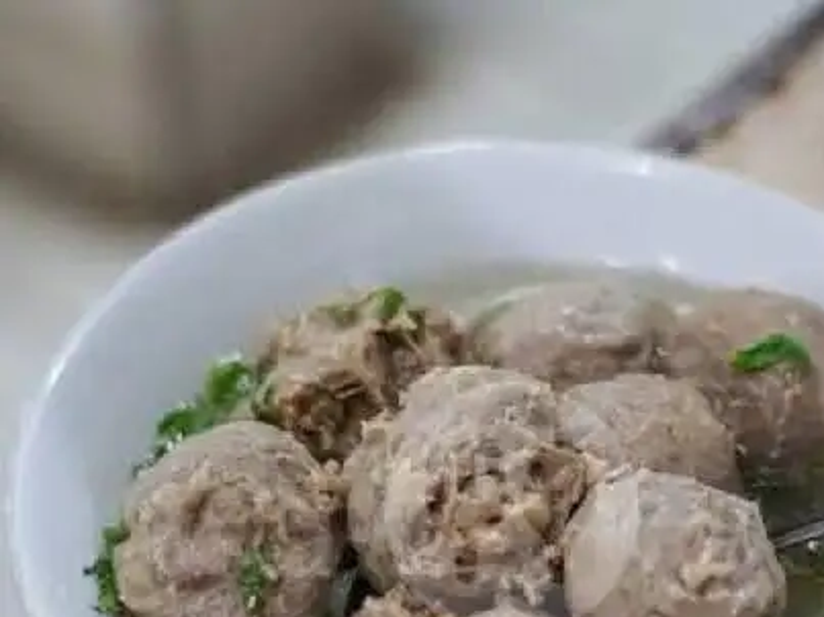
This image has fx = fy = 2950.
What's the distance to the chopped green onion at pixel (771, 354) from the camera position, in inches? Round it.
I'd estimate 21 inches.
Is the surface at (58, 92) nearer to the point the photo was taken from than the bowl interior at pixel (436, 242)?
no
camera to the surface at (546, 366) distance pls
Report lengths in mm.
The camera is 539 millimeters from the surface at (546, 366).
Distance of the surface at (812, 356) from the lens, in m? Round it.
The camera is 0.55 meters from the surface at (812, 356).
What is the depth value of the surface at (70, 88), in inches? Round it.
Looks like 29 inches.
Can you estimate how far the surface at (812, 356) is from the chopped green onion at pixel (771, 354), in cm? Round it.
The distance is about 1 centimeter.
